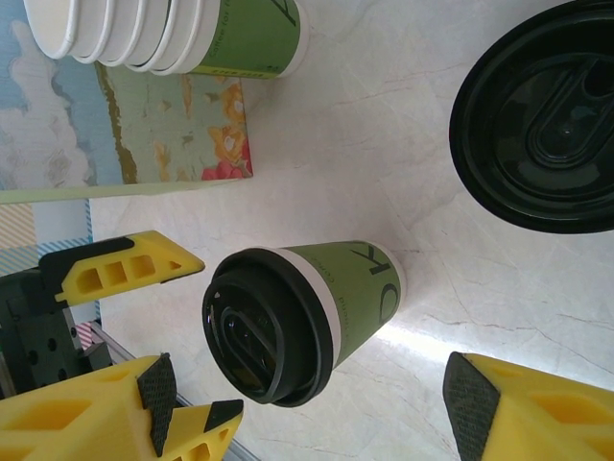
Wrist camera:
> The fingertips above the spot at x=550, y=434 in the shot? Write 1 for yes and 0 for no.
1
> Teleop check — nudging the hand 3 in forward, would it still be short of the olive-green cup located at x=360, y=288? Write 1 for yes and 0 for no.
1
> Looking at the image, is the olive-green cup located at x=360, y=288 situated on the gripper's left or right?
Right
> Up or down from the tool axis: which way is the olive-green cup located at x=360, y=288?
Down
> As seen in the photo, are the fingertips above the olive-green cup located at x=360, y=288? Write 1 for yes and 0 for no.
0
